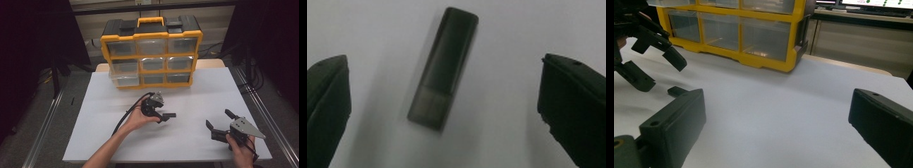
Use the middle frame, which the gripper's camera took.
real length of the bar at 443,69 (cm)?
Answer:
6.1 cm.
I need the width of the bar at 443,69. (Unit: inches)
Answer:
0.7 in.
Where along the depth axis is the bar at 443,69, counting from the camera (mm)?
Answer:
131 mm.
